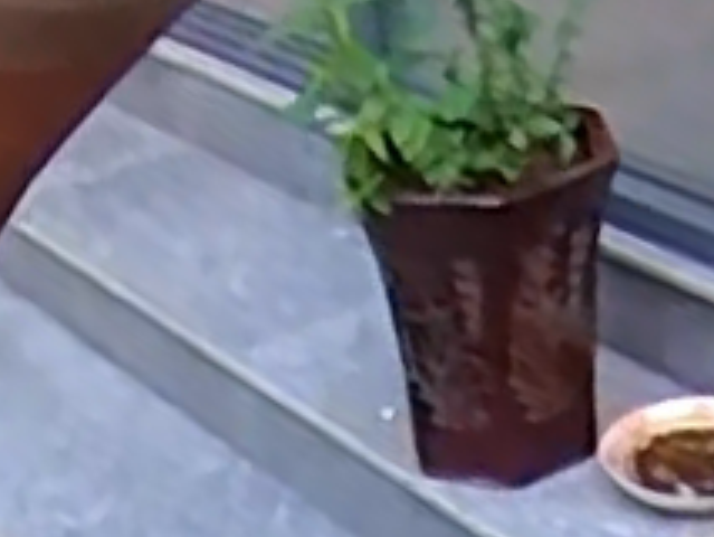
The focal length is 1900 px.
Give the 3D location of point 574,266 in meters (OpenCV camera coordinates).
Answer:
(0.189, -0.001, 1.649)

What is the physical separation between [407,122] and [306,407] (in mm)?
515

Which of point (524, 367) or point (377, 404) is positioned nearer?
point (524, 367)

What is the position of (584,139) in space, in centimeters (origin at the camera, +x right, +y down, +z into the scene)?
(19.8, -11.2, 165.6)

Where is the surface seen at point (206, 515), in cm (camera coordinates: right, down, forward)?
(-16.1, 26.2, 201.0)

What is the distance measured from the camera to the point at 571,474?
171.4 centimetres

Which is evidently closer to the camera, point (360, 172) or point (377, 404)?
point (360, 172)

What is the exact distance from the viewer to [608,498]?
168.3cm

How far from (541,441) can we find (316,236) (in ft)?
2.31

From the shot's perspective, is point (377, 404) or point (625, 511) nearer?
point (625, 511)

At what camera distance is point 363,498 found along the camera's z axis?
189.0cm

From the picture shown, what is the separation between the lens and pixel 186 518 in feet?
6.56

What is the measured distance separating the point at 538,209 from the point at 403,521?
370 mm

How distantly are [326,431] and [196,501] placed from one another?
17.4cm

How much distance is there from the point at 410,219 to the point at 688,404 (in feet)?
1.12

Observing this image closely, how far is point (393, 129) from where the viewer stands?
1.58m

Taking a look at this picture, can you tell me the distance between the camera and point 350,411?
1.99 meters

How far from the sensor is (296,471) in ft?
6.78

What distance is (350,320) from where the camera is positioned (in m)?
2.07

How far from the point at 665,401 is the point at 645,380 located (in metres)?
0.05

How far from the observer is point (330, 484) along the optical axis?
196.3cm
